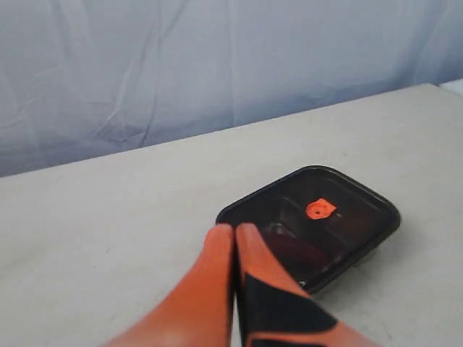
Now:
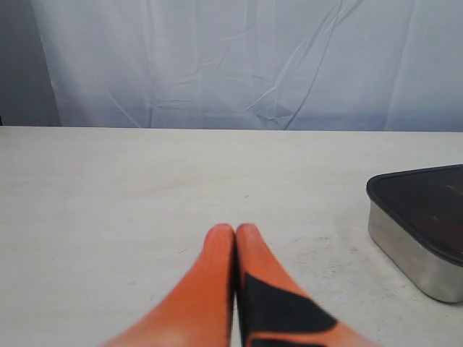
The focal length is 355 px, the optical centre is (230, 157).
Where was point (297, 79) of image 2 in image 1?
[139, 97]
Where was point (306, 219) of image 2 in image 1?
[168, 262]
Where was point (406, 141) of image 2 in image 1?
[251, 137]
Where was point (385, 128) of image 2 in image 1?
[234, 123]
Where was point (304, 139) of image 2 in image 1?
[159, 160]
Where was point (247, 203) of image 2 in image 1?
[107, 263]
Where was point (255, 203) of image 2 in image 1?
[116, 260]
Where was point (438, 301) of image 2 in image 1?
hidden
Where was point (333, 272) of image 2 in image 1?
hidden
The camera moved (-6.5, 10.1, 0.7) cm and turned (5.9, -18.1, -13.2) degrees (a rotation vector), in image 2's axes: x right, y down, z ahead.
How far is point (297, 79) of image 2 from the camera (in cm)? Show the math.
Same point in image 1: (139, 97)
Lens distortion: small
With the camera's turn undone = (139, 97) rotated by (-5.9, 18.1, 13.2) degrees = (264, 129)
Disparity in y = 129 − 79 = 50 px
Pixels from centre = 129 − 157 = -28 px
Depth = (focal length × move down − pixels from centre × move ahead) ÷ disparity = (355 × 10.1 − (-28) × 0.7) ÷ 50 = (3585.5 − (-19.6)) ÷ 50 = 3605.1 ÷ 50 = 72.1 cm
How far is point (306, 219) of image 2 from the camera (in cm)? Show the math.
Same point in image 1: (168, 262)
Lens distortion: small
With the camera's turn undone = (168, 262) rotated by (-5.9, 18.1, 13.2) degrees = (253, 297)
Disparity in y = 297 − 219 = 78 px
Pixels from centre = 297 − 157 = 140 px
Depth = (focal length × move down − pixels from centre × move ahead) ÷ disparity = (355 × 10.1 − 140 × 0.7) ÷ 78 = (3585.5 − 98) ÷ 78 = 3487.5 ÷ 78 = 44.7 cm
